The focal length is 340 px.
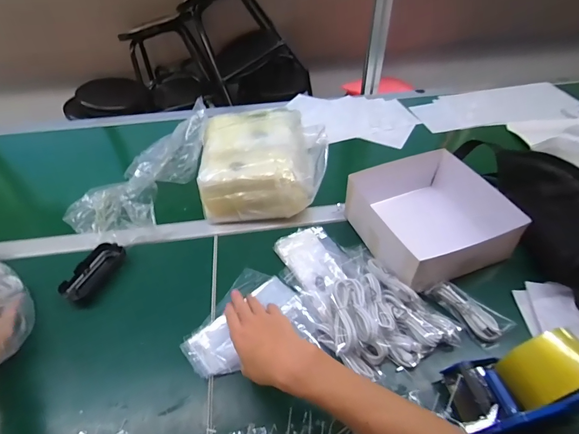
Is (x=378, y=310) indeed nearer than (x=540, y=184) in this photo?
Yes

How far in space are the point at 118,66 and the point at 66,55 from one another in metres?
0.288

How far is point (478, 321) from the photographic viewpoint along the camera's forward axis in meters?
0.476

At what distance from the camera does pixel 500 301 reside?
20.34 inches

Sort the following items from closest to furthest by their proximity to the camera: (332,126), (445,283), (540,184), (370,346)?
(370,346) → (445,283) → (540,184) → (332,126)

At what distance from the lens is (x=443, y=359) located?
18.51 inches

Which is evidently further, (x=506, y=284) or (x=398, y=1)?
(x=398, y=1)

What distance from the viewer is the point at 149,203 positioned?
2.116 feet

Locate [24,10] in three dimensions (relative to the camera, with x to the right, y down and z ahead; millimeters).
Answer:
(-1444, -1126, 1863)

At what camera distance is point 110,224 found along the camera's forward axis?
0.609 meters

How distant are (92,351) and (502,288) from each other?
68.6 centimetres

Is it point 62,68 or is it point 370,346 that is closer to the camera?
point 370,346

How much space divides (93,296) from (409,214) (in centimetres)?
59.7

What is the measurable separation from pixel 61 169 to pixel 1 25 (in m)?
0.879

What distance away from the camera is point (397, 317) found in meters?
0.477

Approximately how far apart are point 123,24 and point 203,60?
0.961 meters

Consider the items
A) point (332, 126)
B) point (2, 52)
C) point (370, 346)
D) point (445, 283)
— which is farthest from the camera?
point (2, 52)

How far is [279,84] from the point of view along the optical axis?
4.971ft

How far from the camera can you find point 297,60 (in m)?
1.426

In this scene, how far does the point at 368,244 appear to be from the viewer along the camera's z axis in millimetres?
590

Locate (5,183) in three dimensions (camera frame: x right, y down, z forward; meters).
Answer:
(-1.878, -0.220, 2.260)

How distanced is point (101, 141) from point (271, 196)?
7.449 feet

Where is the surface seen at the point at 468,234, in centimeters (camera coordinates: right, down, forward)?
(31.8, 3.0, 60.8)
